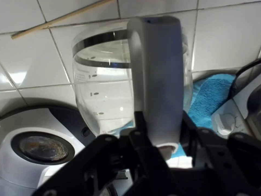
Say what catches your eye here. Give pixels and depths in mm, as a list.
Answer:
- handle [163,73]: 135 mm

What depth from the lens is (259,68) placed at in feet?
1.157

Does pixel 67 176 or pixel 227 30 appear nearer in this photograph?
pixel 67 176

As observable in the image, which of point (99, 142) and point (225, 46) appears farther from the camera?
point (225, 46)

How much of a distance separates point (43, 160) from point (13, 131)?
12.4 cm

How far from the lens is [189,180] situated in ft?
0.294

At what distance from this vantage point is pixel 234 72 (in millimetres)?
364

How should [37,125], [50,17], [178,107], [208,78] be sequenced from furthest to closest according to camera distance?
[37,125]
[208,78]
[50,17]
[178,107]

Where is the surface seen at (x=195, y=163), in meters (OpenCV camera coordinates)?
(0.042, 0.042, 0.130)

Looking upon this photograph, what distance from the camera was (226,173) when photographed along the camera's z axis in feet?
0.277

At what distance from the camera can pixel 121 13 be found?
290mm

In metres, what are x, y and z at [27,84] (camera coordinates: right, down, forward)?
(-0.201, -0.026, 0.384)

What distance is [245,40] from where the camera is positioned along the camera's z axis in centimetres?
32.1

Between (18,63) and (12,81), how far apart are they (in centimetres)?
5.0

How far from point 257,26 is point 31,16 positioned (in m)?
0.337

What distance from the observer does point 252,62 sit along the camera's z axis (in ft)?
1.143

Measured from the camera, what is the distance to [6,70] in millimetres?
360
